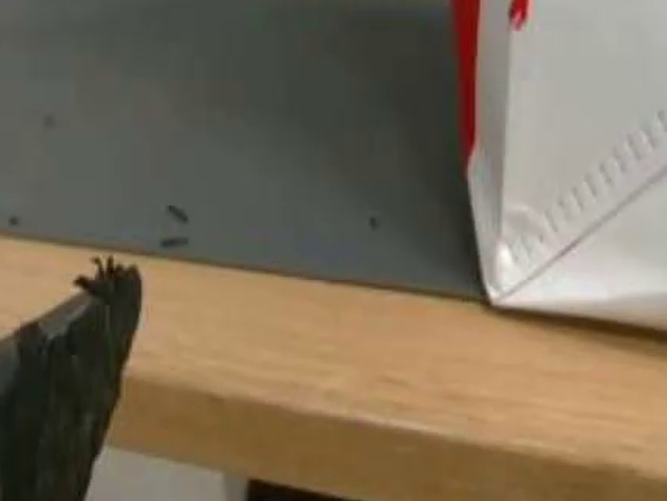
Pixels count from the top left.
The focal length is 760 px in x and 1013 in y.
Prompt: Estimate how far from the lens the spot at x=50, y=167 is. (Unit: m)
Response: About 0.374 m.

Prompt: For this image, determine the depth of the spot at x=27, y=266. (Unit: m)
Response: About 0.306 m.

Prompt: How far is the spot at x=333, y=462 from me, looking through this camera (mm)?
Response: About 243 mm.

